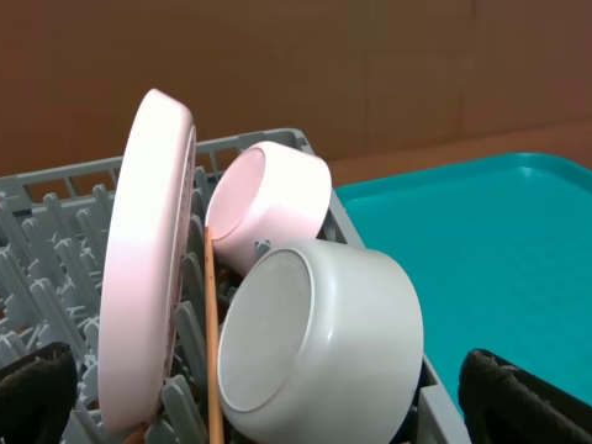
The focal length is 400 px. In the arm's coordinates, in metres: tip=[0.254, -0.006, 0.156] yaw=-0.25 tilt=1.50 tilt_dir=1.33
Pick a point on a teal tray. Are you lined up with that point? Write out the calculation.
Teal tray: at (522, 239)
Spot straight below the gripper: below the image
Gap right in the image ≈ 0.221 m
Gap up in the image ≈ 0.254 m
Image right, in the arm's axes = (cos(yaw), sin(yaw)) = (cos(-0.25), sin(-0.25)) = (0.969, -0.247)
Image up, in the arm's axes = (-sin(yaw), cos(yaw)) = (0.247, 0.969)
Move = gap right · image right + gap up · image up = 0.221 · (0.969, -0.247) + 0.254 · (0.247, 0.969) = (0.277, 0.192) m
Goal = tip + move = (0.254, -0.006) + (0.277, 0.192) = (0.531, 0.186) m
Length of the move = √(0.277² + 0.192²) = 0.337 m
Lined up (within 0.02 m)? 0.337 ≥ 0.02, so no
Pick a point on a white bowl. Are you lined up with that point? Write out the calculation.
White bowl: at (320, 363)
Spot straight below the gripper: below the image
Gap right in the image ≈ 0.014 m
Gap up in the image ≈ 0.042 m
Image right, in the arm's axes = (cos(yaw), sin(yaw)) = (cos(-0.25), sin(-0.25)) = (0.969, -0.247)
Image up, in the arm's axes = (-sin(yaw), cos(yaw)) = (0.247, 0.969)
Move = gap right · image right + gap up · image up = 0.014 · (0.969, -0.247) + 0.042 · (0.247, 0.969) = (0.024, 0.037) m
Goal = tip + move = (0.254, -0.006) + (0.024, 0.037) = (0.278, 0.031) m
Length of the move = √(0.024² + 0.037²) = 0.044 m
Lined up (within 0.02 m)? 0.044 ≥ 0.02, so no
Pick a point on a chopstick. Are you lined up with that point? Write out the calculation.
Chopstick: at (217, 426)
Spot straight below the gripper: below the image
Gap right in the image ≈ -0.038 m
Gap up in the image ≈ 0.050 m
Image right, in the arm's axes = (cos(yaw), sin(yaw)) = (cos(-0.25), sin(-0.25)) = (0.969, -0.247)
Image up, in the arm's axes = (-sin(yaw), cos(yaw)) = (0.247, 0.969)
Move = gap right · image right + gap up · image up = -0.038 · (0.969, -0.247) + 0.050 · (0.247, 0.969) = (-0.024, 0.058) m
Goal = tip + move = (0.254, -0.006) + (-0.024, 0.058) = (0.230, 0.052) m
Length of the move = √((-0.024)² + 0.058²) = 0.063 m
Lined up (within 0.02 m)? 0.063 ≥ 0.02, so no
